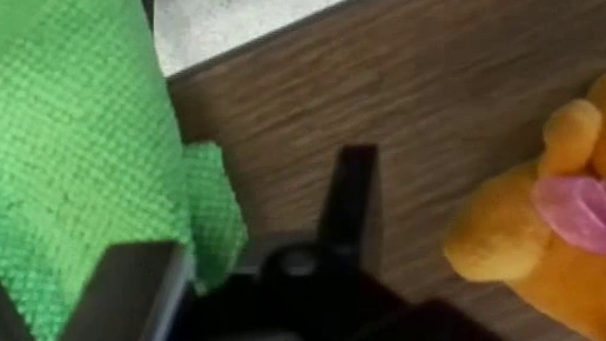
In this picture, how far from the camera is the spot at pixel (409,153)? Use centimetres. 19.8 centimetres
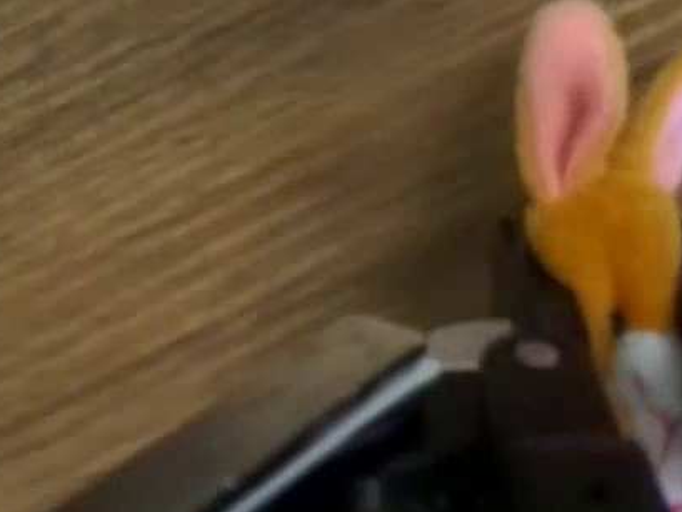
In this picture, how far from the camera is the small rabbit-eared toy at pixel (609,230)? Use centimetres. 15.5 centimetres
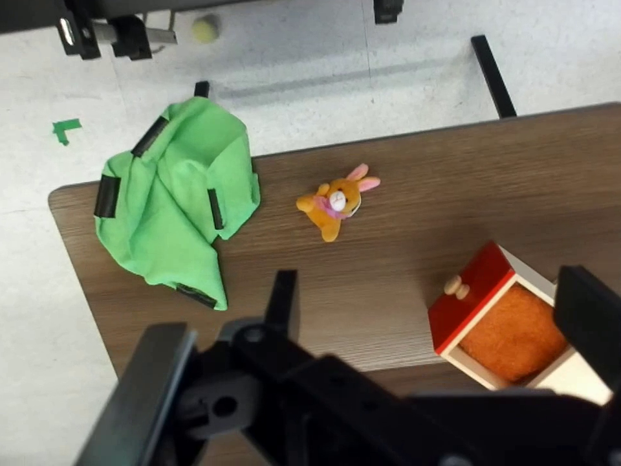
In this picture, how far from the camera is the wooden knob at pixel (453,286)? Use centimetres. 49.3 centimetres
